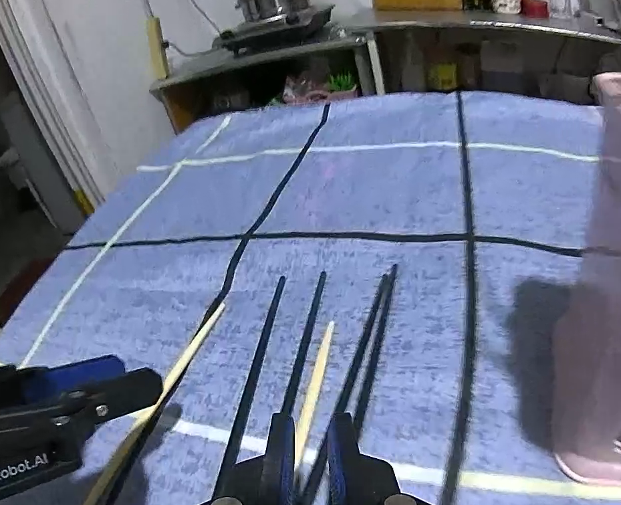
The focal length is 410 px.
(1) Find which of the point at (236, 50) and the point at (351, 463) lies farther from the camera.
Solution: It would be the point at (236, 50).
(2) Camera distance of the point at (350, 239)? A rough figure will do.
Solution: Roughly 29 cm from the viewpoint.
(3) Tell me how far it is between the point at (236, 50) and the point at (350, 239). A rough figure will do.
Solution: I'd say 115 cm.
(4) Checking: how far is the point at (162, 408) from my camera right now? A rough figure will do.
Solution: 21 cm or so.
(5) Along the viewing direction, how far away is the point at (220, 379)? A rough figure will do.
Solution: About 22 cm from the camera.
